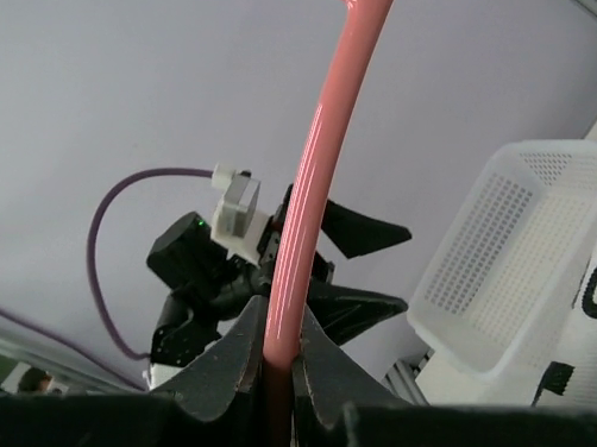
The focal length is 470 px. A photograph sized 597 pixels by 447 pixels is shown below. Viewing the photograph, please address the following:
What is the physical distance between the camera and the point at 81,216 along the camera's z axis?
2.616ft

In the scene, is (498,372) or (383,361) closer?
(498,372)

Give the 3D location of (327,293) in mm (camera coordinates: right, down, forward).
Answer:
(24, 58, 390)

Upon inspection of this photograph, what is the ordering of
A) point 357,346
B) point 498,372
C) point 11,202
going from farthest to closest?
1. point 357,346
2. point 11,202
3. point 498,372

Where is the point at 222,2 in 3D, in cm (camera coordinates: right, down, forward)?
(-11.7, -34.2, 72.7)

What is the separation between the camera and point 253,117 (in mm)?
783

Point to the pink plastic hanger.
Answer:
[314, 187]

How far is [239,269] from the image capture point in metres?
0.465

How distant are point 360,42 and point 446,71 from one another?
2.579 feet

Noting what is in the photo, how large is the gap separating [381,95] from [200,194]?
0.352 meters

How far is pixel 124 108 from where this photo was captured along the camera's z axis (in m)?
0.754

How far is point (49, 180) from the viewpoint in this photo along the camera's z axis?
2.535 feet

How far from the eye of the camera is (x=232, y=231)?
0.410 m

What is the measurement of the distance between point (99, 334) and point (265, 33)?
2.030ft

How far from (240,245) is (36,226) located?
549 millimetres

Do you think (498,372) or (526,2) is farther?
(526,2)

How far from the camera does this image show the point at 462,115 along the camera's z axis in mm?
829

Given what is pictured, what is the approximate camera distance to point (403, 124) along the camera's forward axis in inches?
32.30
